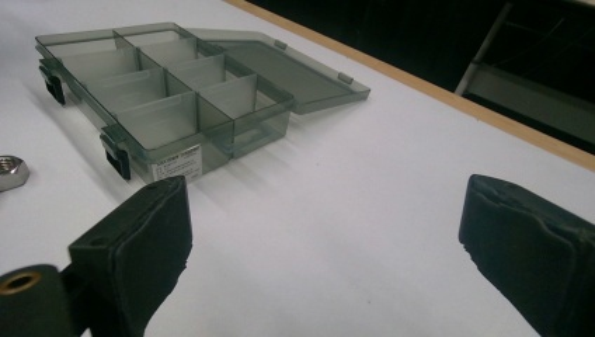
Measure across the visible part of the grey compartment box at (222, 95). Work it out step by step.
True size: about 28.2 cm
Endpoints: (84, 110), (355, 82)
Size in the image = sqrt((355 - 84)^2 + (110 - 82)^2) = 272 px
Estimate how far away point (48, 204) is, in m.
0.190
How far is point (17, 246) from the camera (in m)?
0.168
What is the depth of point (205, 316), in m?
0.158
